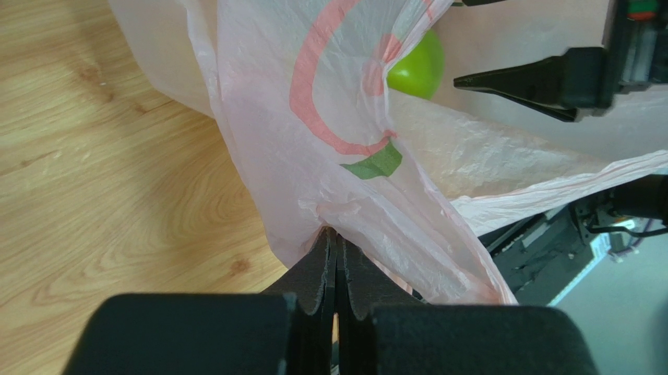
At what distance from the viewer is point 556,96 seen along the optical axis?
16.1cm

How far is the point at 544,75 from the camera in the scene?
0.17 m

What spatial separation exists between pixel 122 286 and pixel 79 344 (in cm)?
25.7

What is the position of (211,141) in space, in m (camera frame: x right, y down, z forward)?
(-0.099, -0.038, 0.263)

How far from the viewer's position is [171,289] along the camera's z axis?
0.848 ft

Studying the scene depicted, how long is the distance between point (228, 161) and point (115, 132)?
7.9 cm

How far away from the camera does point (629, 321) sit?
0.56 meters

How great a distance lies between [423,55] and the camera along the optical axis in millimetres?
248

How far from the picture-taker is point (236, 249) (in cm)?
27.7

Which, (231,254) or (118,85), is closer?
(118,85)

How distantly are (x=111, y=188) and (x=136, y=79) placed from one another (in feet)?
0.26

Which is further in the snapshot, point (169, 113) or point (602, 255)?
point (602, 255)

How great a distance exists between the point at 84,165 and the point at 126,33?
3.64 inches

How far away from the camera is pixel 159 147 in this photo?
248 mm

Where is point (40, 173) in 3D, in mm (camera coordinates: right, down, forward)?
(-195, -11, 219)

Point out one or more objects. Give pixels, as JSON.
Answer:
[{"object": "bag", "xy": [313, 141]}]

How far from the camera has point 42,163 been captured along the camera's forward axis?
21.9 centimetres

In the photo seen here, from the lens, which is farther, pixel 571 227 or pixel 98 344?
pixel 571 227
